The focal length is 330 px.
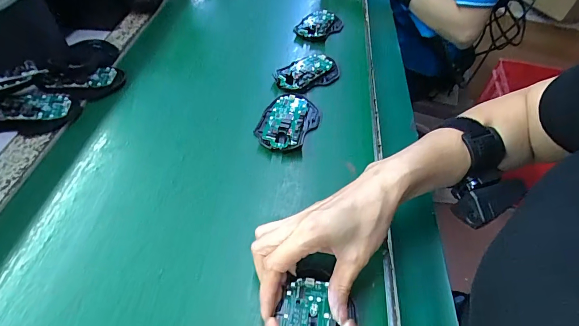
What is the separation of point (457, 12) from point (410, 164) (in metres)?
0.661

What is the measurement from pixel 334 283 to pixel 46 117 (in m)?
0.396

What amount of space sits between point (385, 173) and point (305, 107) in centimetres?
20.3

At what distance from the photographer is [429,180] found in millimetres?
295

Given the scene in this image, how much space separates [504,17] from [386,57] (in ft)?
1.399

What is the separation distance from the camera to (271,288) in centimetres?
26.4

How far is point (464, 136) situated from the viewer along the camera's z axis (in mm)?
305

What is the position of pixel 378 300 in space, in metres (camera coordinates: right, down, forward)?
(0.082, 0.126, 0.305)

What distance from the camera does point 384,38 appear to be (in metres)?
0.575

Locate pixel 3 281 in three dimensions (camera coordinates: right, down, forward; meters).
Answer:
(-0.255, 0.106, 0.294)

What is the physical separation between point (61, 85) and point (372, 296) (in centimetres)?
46.9

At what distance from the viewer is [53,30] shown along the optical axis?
0.485m

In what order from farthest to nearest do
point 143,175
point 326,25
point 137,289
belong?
point 326,25, point 143,175, point 137,289

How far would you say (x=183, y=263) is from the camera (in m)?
0.319

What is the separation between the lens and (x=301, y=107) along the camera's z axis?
18.01 inches

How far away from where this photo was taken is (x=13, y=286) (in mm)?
293

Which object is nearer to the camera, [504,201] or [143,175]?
[504,201]

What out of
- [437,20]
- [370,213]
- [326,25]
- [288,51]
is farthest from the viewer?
[437,20]

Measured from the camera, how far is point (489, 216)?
29.5cm

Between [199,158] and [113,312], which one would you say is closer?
[113,312]

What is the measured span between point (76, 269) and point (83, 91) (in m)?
0.259

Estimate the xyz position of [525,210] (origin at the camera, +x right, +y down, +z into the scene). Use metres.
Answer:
(0.159, 0.032, 0.223)

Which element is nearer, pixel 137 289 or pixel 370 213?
pixel 370 213
